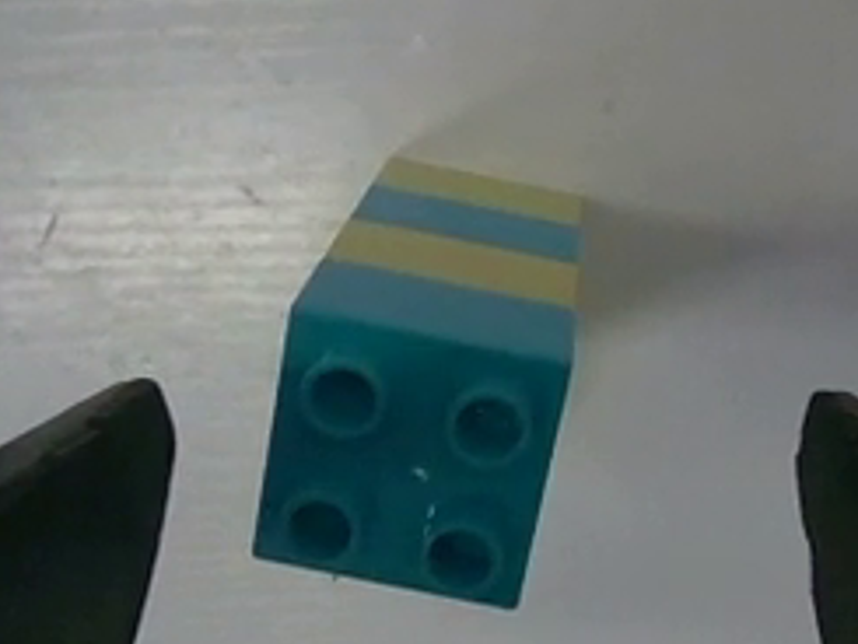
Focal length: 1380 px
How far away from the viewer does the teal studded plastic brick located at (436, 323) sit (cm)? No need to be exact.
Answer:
15
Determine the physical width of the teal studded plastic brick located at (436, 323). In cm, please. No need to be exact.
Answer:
3
